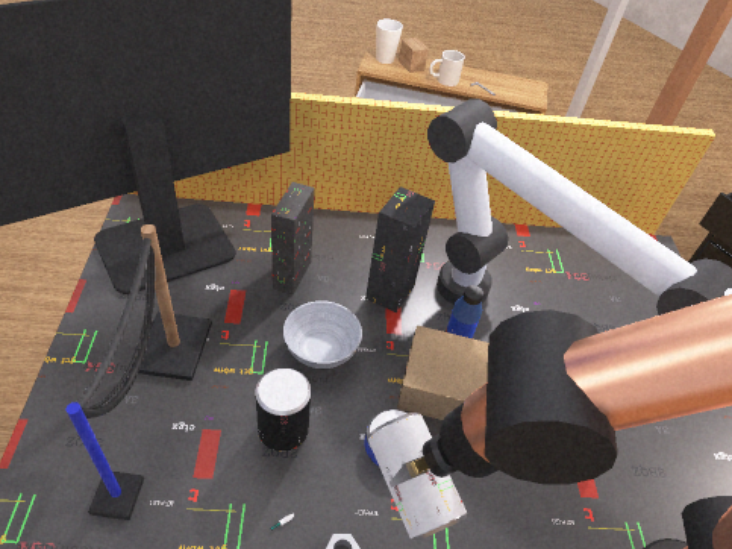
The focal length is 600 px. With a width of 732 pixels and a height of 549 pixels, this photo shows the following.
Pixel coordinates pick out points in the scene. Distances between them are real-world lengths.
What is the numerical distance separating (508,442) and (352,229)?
2.581ft

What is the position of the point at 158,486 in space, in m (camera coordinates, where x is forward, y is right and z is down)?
(0.796, -0.281, 0.286)

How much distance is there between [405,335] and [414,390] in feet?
0.521

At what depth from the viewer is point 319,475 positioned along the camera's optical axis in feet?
2.725

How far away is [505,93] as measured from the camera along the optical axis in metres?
1.884

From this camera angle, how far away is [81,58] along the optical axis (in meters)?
0.804

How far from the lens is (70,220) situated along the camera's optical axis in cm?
228.1

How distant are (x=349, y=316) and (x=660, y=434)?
0.522 meters

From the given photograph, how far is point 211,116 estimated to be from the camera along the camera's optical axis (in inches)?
38.05

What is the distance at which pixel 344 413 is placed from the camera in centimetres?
90.3

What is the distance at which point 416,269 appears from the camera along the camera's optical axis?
3.431ft

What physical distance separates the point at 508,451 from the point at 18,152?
77.4 centimetres

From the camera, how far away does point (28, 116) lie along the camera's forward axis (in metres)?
0.816

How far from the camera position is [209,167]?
1031 mm

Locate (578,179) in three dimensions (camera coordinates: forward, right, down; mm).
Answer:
(1254, 437, -194)

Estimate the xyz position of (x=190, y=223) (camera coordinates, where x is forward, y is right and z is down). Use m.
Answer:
(1.139, -0.334, -0.096)
